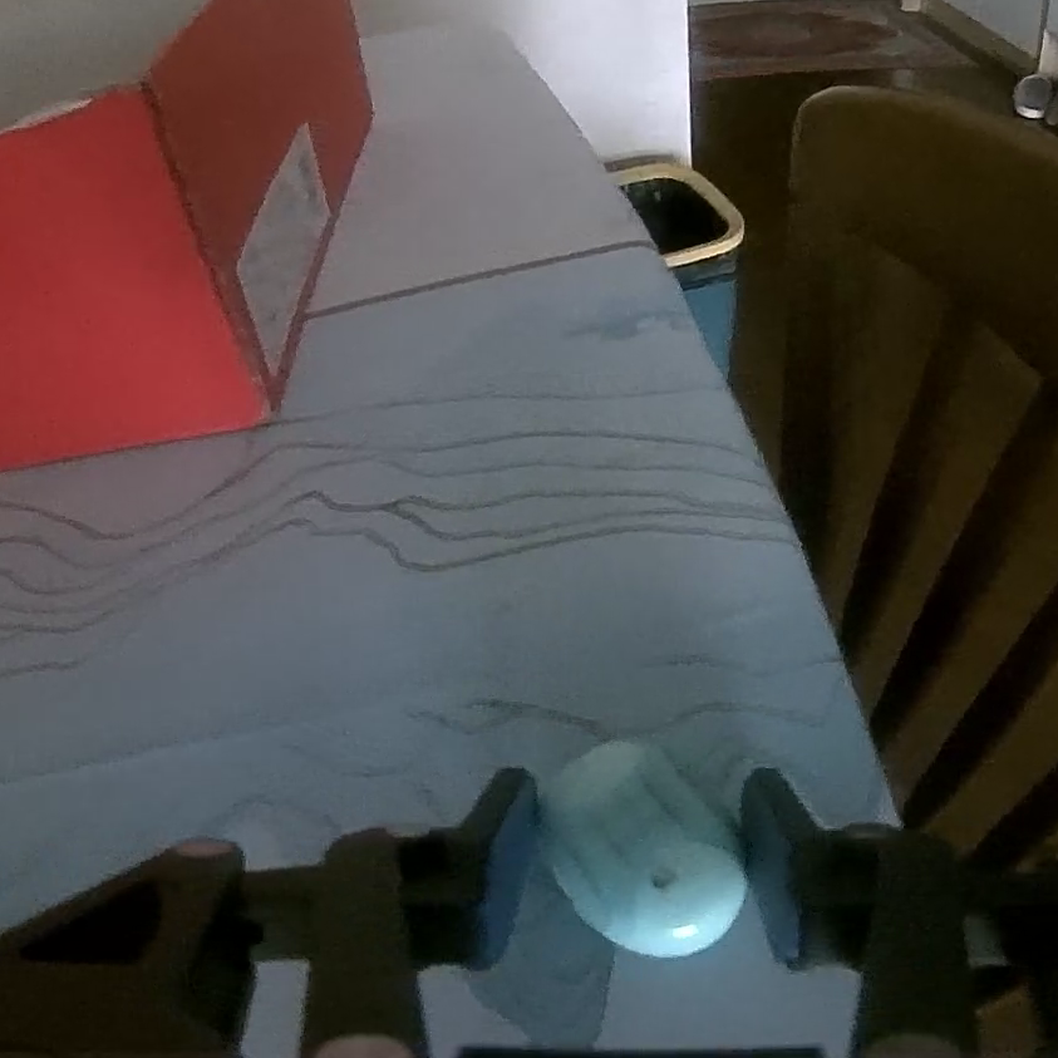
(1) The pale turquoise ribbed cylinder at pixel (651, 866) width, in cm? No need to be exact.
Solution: 4 centimeters
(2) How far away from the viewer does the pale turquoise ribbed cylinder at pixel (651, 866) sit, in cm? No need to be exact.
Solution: 13 centimeters
